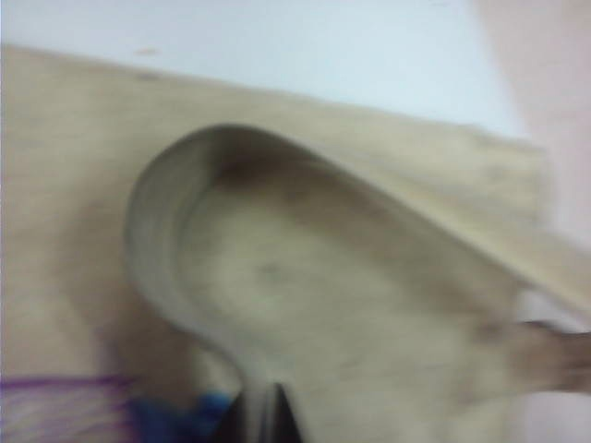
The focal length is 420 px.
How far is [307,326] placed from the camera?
0.144 metres

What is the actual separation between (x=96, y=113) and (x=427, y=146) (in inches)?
4.84

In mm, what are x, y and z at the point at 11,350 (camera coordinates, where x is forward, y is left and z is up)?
(112, 78, -34)

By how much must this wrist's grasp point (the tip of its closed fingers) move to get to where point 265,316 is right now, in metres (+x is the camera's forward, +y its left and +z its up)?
(0.045, 0.003, 0.007)

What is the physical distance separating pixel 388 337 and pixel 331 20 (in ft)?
0.417

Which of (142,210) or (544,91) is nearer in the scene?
(142,210)

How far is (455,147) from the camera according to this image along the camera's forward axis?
0.178 meters

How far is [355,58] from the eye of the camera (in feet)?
0.565

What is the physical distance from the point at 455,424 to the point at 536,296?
0.066 metres

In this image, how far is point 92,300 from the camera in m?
0.122

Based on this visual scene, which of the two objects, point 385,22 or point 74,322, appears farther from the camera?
point 385,22

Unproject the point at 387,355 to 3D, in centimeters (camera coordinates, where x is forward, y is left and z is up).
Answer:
(15.1, -3.0, -4.8)

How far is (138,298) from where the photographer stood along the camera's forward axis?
4.98 inches

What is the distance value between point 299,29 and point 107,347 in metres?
0.132

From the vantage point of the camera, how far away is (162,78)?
5.54 inches

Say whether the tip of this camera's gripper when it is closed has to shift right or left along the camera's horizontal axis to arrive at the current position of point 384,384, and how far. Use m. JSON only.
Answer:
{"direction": "right", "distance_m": 0.038}

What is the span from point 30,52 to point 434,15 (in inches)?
6.44

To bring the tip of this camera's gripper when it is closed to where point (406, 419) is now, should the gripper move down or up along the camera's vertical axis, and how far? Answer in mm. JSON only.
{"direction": "down", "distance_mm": 31}

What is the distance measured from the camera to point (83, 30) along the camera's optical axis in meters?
0.136

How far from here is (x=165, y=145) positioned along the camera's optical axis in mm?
136

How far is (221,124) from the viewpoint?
13.3 centimetres

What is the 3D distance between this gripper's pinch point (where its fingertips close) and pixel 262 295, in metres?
0.048

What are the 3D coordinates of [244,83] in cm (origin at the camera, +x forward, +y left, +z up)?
(15.2, 2.1, 5.0)

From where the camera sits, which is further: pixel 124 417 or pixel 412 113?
pixel 412 113

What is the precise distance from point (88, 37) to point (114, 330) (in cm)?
9.3
